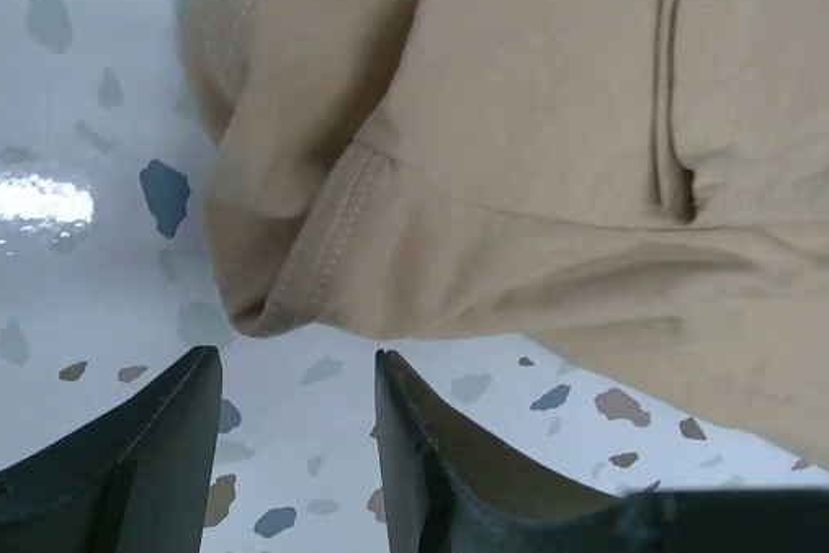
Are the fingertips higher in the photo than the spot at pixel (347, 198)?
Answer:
no
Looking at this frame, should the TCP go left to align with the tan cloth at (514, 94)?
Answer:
no
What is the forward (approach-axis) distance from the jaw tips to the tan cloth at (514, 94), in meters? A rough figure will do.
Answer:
0.08 meters
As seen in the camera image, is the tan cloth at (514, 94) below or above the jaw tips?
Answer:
above
